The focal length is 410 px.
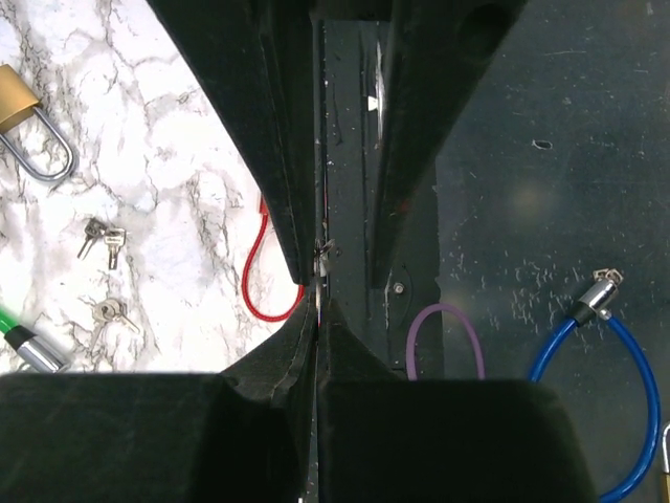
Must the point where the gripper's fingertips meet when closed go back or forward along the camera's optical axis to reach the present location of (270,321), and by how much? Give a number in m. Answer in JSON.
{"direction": "forward", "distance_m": 0.272}

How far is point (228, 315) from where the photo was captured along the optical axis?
16.42 inches

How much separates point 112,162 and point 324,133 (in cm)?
21.8

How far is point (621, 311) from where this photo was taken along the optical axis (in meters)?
0.48

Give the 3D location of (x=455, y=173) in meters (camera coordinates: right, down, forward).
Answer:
(0.133, -0.094, 0.461)

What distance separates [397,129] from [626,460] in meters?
0.57

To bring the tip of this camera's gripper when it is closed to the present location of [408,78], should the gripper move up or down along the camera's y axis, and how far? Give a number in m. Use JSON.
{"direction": "up", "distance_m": 0.050}

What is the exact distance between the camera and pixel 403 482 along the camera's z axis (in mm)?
28

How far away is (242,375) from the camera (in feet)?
0.26

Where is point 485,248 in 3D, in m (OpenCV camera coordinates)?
(0.166, -0.009, 0.462)

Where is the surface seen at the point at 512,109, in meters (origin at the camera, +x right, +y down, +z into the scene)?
(0.204, -0.172, 0.477)

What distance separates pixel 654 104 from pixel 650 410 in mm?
373

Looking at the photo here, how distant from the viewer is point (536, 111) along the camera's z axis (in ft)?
1.58

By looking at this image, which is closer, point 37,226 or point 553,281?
point 37,226

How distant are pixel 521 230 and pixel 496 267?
0.178 ft

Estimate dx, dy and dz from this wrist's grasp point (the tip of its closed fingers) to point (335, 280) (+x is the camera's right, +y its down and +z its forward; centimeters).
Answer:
(0.4, 0.7, 28.9)

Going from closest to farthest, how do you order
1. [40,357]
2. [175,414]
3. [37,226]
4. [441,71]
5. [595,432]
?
[175,414] < [441,71] < [40,357] < [37,226] < [595,432]

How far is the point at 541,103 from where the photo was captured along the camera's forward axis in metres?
0.48

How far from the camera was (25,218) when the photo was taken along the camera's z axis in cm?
39.2

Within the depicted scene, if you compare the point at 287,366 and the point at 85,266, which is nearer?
the point at 287,366

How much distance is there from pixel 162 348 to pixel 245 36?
39.4 cm

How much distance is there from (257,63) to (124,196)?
39.1 cm

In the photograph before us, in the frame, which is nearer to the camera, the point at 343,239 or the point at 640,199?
the point at 343,239

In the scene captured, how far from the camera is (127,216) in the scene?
0.41m

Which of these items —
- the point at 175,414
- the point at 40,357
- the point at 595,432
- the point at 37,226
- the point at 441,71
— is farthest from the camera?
the point at 595,432

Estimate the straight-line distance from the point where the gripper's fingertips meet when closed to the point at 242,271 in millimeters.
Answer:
287

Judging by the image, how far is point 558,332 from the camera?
45.9cm
